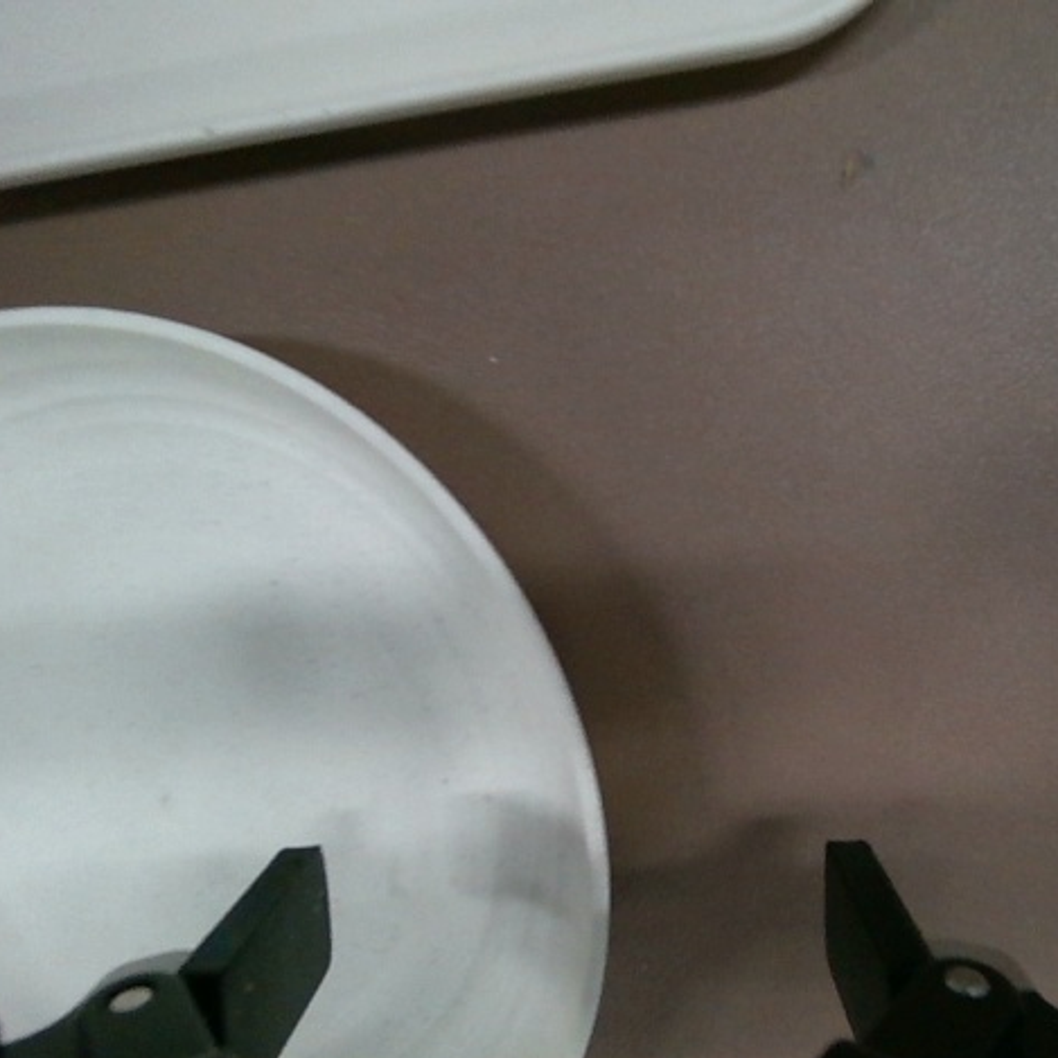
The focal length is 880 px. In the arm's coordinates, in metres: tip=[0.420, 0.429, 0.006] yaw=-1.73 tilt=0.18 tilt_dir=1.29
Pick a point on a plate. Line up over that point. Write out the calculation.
Plate: pixel (215, 637)
Spot straight below the gripper: (577, 862)
Error right in the image: about -0.076 m
Error up in the image: about 0.040 m
Image right, in the arm's axes = (cos(yaw), sin(yaw)) = (cos(-1.73), sin(-1.73)) = (-0.159, -0.987)
Image up, in the arm's axes = (-sin(yaw), cos(yaw)) = (0.987, -0.159)
Move = error right * image right + error up * image up = -0.076 * (-0.159, -0.987) + 0.040 * (0.987, -0.159) = (0.052, 0.069) m
Goal = tip + move = (0.420, 0.429) + (0.052, 0.069) = (0.472, 0.498) m
Length of the move = sqrt(0.052^2 + 0.069^2) = 0.086 m
Already lined up (within 0.02 m)? 0.086 >= 0.02, so no
